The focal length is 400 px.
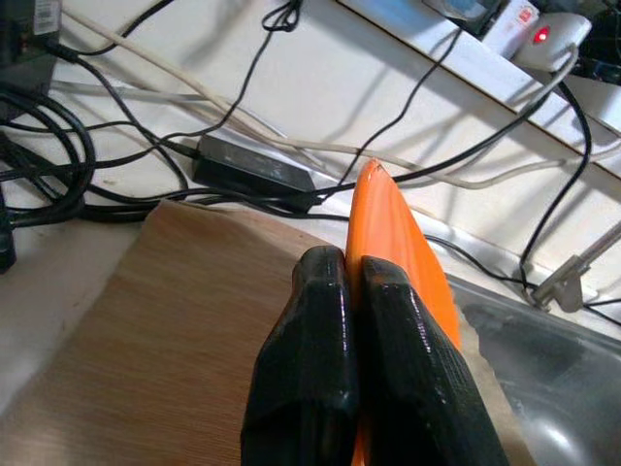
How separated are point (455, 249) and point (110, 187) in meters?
0.45

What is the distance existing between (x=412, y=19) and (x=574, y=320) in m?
0.53

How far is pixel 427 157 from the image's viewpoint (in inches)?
19.46

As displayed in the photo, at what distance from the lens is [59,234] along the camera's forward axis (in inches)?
10.49

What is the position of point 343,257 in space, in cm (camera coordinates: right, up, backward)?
(0.7, -0.5, -9.3)

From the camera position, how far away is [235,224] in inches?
13.79

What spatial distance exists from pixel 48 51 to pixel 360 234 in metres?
0.37

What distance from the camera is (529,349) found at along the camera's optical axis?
576 mm

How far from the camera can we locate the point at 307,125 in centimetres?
45.5

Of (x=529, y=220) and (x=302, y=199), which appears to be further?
(x=529, y=220)

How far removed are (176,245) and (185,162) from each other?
129 millimetres

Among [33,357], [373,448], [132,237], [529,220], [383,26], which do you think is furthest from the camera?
[529,220]

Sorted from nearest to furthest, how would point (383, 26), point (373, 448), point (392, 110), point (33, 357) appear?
point (373, 448), point (33, 357), point (383, 26), point (392, 110)

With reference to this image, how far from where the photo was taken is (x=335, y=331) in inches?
2.52

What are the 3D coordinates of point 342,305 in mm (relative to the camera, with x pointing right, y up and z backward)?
(5, -12, -70)

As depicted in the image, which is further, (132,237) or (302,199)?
(302,199)

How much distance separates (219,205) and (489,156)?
1.137ft

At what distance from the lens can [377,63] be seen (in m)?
0.43

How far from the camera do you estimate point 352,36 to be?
40.9 cm

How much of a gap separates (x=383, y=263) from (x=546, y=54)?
0.48m

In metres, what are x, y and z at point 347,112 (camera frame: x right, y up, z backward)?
(0.040, 0.140, -0.450)

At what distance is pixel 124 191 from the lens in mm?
328

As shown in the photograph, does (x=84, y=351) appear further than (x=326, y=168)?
No
